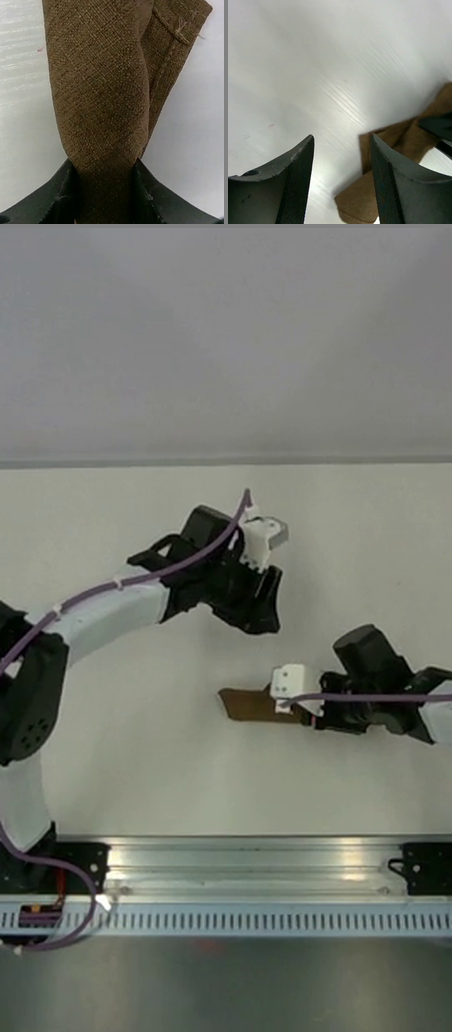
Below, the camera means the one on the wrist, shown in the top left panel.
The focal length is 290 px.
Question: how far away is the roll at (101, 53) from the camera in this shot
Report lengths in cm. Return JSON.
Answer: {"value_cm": 10.8}

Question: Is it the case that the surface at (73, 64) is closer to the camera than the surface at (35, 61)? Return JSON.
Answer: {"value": true}

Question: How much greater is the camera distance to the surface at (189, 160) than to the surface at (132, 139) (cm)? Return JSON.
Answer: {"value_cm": 5.6}

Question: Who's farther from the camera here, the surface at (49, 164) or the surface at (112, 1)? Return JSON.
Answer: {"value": "surface at (49, 164)"}

